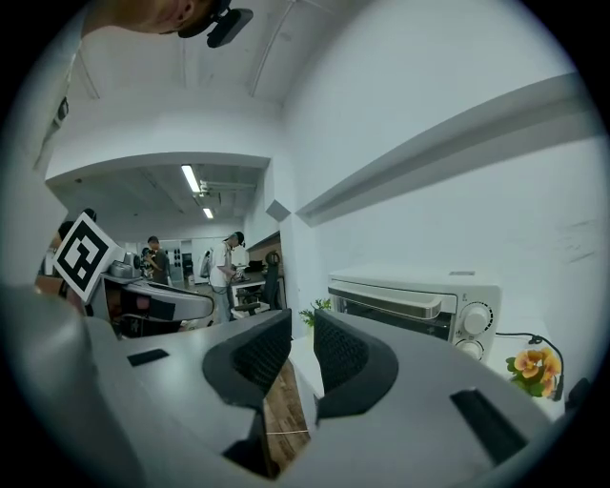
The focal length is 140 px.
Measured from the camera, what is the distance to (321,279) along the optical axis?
129.3 centimetres

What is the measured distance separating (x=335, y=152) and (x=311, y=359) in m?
1.02

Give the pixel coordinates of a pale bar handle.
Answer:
(391, 302)

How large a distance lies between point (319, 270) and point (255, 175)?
2.83m

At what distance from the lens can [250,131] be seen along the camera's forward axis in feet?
4.29

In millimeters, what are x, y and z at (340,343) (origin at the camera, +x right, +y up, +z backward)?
(23, -65, -79)

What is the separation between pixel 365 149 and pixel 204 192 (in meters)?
3.69

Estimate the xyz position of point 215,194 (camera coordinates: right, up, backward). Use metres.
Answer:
(-2.354, 1.258, -3.400)

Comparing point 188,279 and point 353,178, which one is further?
point 188,279

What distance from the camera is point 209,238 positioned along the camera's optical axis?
454.8 cm

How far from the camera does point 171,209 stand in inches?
157.23

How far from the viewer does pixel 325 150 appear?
33.90 inches

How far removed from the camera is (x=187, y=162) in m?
1.17

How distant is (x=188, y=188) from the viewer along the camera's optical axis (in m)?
3.24

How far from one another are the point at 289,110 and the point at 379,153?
1.48m

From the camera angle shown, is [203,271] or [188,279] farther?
[188,279]

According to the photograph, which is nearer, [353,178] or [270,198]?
[353,178]

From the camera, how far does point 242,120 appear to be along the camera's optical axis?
1269 mm
